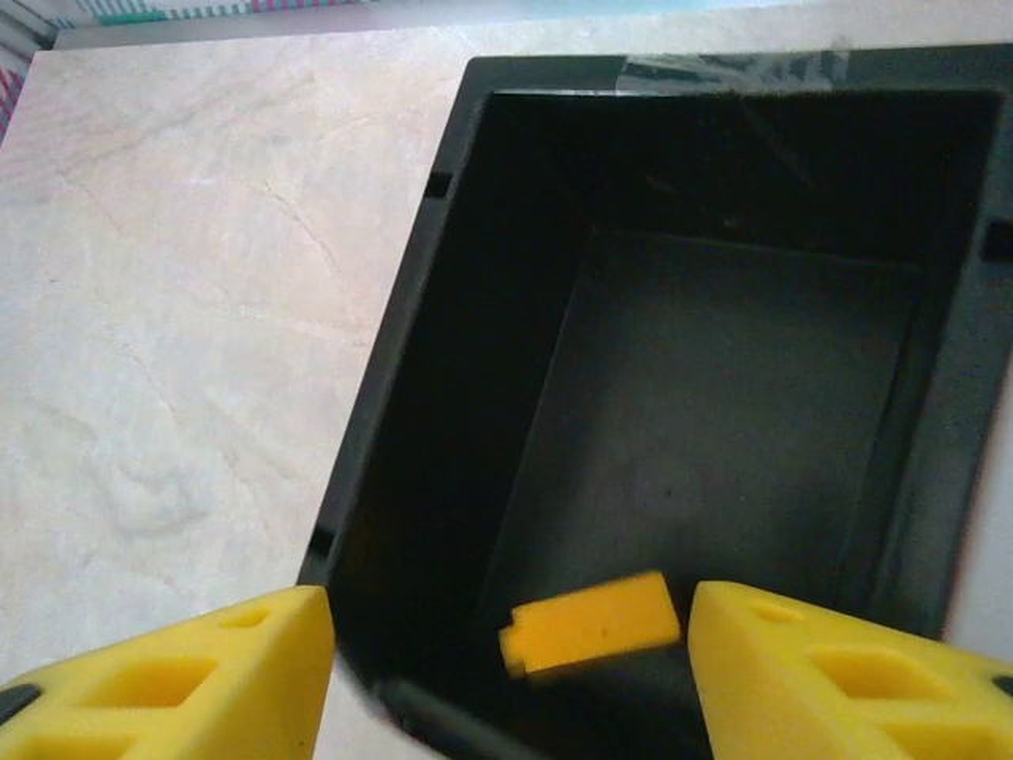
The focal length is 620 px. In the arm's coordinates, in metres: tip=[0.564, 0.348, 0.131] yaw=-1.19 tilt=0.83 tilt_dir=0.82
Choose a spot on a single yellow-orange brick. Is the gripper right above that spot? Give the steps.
Single yellow-orange brick: at (589, 623)
Going straight down, the gripper lands at: (624, 593)
Error right in the image ≈ -0.009 m
Error up in the image ≈ -0.007 m
Image right, in the arm's axes = (cos(yaw), sin(yaw)) = (cos(-1.19), sin(-1.19)) = (0.372, -0.928)
Image up, in the arm's axes = (-sin(yaw), cos(yaw)) = (0.928, 0.372)
Move = error right · image right + error up · image up = -0.009 · (0.372, -0.928) + (-0.007) · (0.928, 0.372) = (-0.010, 0.006) m
Goal = tip + move = (0.564, 0.348) + (-0.010, 0.006) = (0.554, 0.354) m
Length of the move = √((-0.010)² + 0.006²) = 0.012 m
Lined up (within 0.02 m)? 0.012 < 0.02, so yes
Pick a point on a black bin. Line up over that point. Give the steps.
Black bin: at (398, 398)
Going straight down, the gripper lands at: (624, 593)
Error right in the image ≈ -0.045 m
Error up in the image ≈ 0.046 m
Image right, in the arm's axes = (cos(yaw), sin(yaw)) = (cos(-1.19), sin(-1.19)) = (0.372, -0.928)
Image up, in the arm's axes = (-sin(yaw), cos(yaw)) = (0.928, 0.372)
Move = error right · image right + error up · image up = -0.045 · (0.372, -0.928) + 0.046 · (0.928, 0.372) = (0.026, 0.059) m
Goal = tip + move = (0.564, 0.348) + (0.026, 0.059) = (0.590, 0.407) m
Length of the move = √(0.026² + 0.059²) = 0.064 m
Lined up before moving (within 0.02 m)? 0.064 ≥ 0.02, so no
